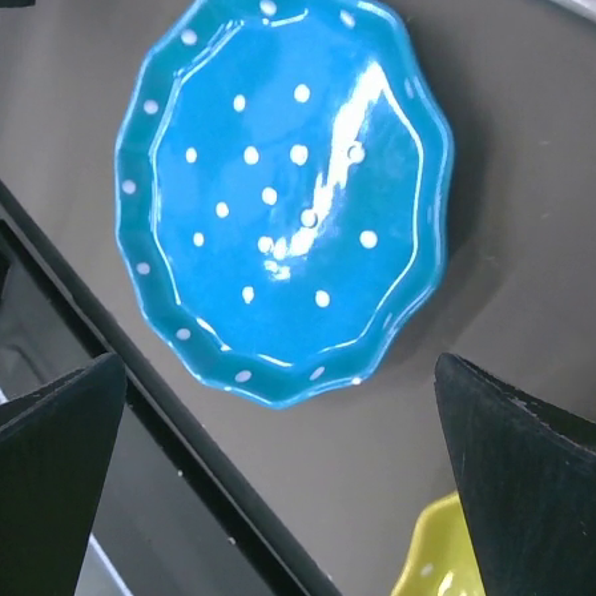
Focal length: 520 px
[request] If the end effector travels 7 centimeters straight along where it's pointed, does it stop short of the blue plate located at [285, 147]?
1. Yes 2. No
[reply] 1.
